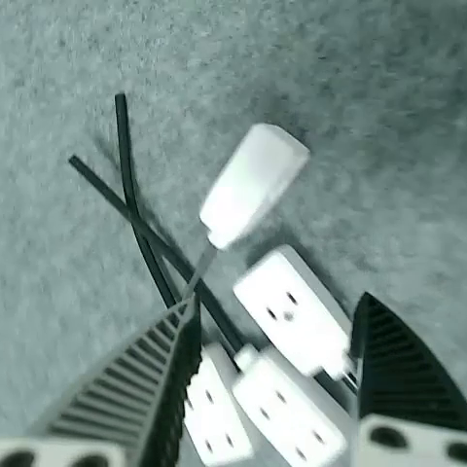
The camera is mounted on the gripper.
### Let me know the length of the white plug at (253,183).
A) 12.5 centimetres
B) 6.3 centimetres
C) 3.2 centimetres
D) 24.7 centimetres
B

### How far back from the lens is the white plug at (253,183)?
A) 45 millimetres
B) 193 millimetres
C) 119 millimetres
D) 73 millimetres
B

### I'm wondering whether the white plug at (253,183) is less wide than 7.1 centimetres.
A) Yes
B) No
A

